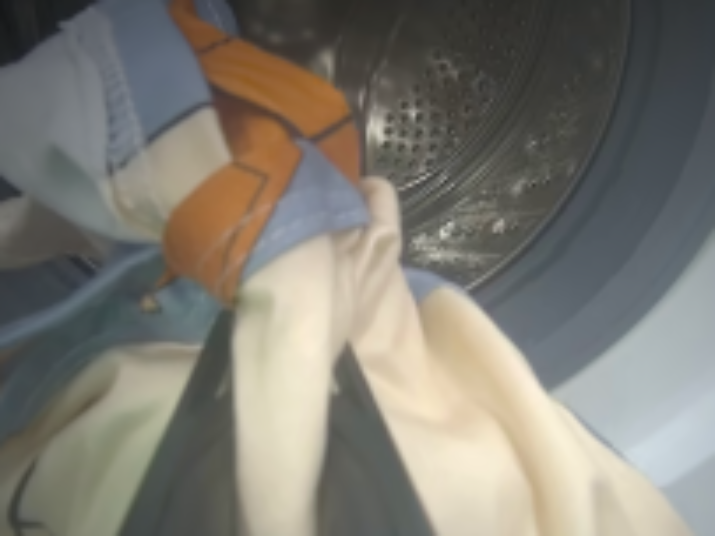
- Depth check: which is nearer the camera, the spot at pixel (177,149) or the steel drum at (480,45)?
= spot at pixel (177,149)
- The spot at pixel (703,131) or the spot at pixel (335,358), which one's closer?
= spot at pixel (335,358)
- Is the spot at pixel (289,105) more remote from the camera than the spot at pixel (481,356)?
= No.
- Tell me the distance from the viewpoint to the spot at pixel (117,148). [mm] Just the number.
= 85
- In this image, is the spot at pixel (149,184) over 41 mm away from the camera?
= Yes.
